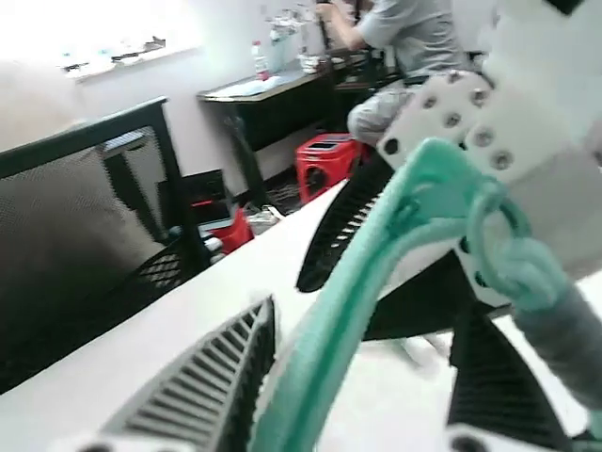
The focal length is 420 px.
<question>Between the surface at (483, 332) and the surface at (63, 395), what's the distance?</question>
<answer>It's about 21.0 in.</answer>
<question>Along the viewing direction, how far away is the surface at (144, 406)?</question>
<answer>Somewhere near 3.3 in.</answer>
<question>How far from the camera would you say the surface at (95, 367) is?</question>
<answer>20.5 in from the camera.</answer>
<question>Between the surface at (264, 269) and the surface at (74, 67), which is nearer the lens?</question>
<answer>Looks like the surface at (264, 269).</answer>
<question>Check whether the surface at (528, 152) lies at a greater depth than the surface at (63, 395). (yes/no)</question>
<answer>No.</answer>
<question>Tell me the distance between the camera and the surface at (483, 332).</question>
<answer>The depth is 4.2 in.</answer>
